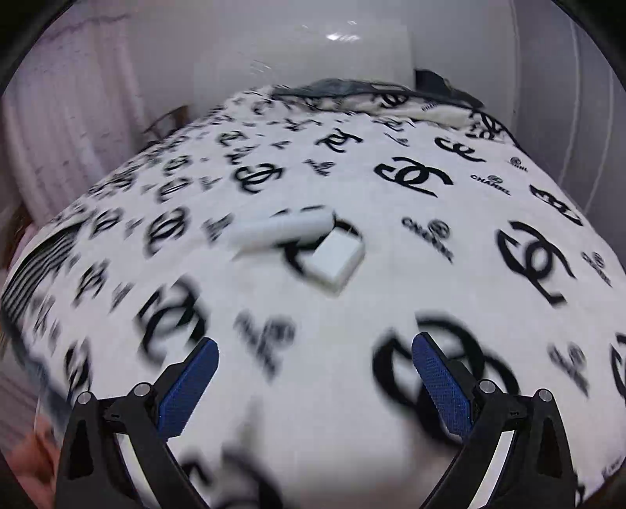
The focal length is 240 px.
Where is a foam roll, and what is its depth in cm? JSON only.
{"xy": [305, 227], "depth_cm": 23.3}
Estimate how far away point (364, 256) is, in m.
0.223
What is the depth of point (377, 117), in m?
0.524
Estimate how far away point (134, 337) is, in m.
0.201
